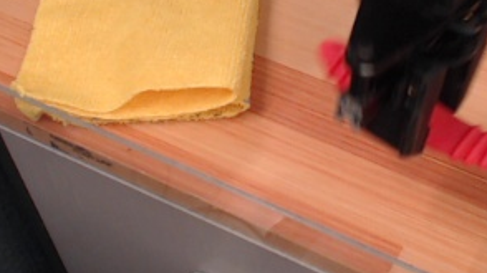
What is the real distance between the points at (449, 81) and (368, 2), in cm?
7.1
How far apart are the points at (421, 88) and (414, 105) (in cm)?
0.8
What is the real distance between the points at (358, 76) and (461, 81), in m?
0.075
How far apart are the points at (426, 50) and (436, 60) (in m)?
0.005
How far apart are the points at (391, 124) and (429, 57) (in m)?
0.040
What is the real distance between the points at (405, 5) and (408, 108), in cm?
3.6
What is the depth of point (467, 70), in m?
0.377
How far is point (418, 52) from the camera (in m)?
0.335
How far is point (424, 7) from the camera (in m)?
0.331
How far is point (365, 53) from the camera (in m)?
0.309
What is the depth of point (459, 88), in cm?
38.4
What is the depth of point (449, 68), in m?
0.382
